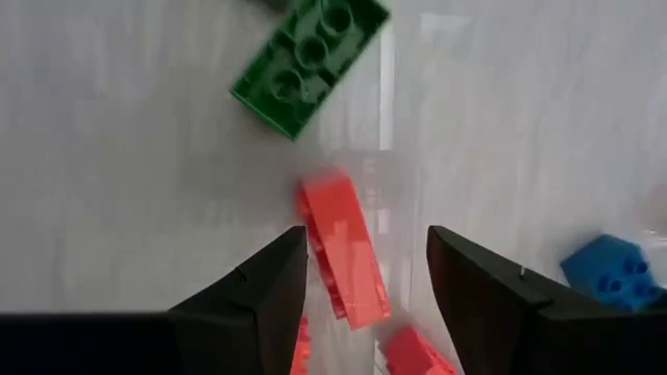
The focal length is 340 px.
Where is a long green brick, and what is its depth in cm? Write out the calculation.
Position in the image: (310, 60)
Endpoints: (277, 28), (341, 77)
Size in pixels = √((341 − 277)² + (77 − 28)²) = 81 px
Physical size ≈ 3.2 cm
Depth = focal length × physical size ÷ size in pixels = 340 × 3.2 ÷ 81 = 13.4 cm
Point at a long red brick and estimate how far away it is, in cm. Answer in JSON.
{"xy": [343, 247], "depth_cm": 14.0}
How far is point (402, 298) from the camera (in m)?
0.186
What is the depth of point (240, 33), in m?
0.152
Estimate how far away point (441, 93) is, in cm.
17.0
